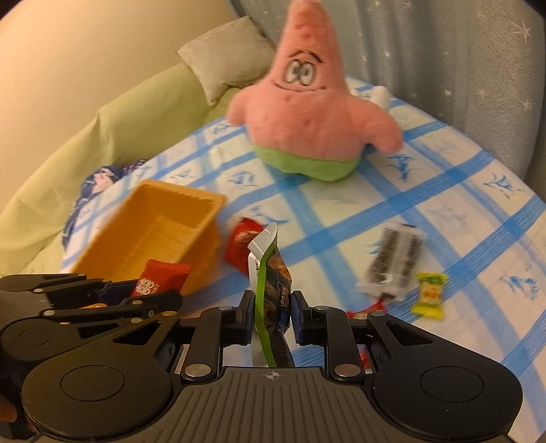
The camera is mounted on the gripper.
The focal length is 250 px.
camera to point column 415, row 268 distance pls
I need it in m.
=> 0.230 meters
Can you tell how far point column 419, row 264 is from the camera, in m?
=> 0.230 meters
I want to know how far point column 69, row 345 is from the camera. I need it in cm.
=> 8.2 centimeters
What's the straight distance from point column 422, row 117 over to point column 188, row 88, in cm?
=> 116.7 centimeters
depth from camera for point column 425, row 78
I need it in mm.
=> 420 millimeters
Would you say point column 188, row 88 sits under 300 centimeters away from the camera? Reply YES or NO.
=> YES
